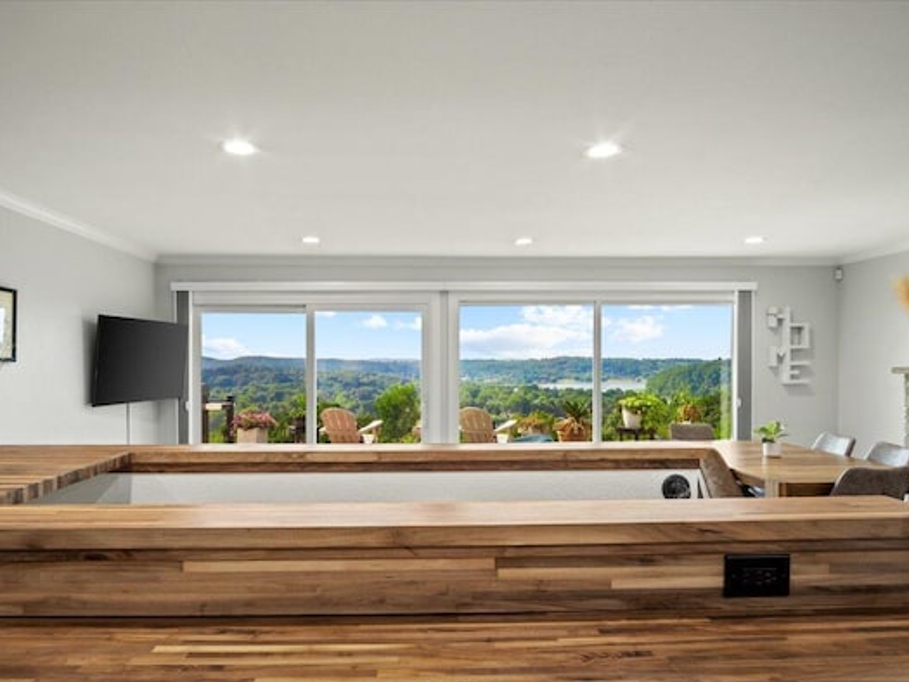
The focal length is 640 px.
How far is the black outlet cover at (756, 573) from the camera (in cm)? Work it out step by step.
Opposite edges: (722, 575), (790, 575)
Real size ≈ 12.7 cm
Apparent size = 790 − 722 = 68 px
Distance from the camera = focal length × real size / apparent size = 640 × 12.7 / 68 = 119.5 cm
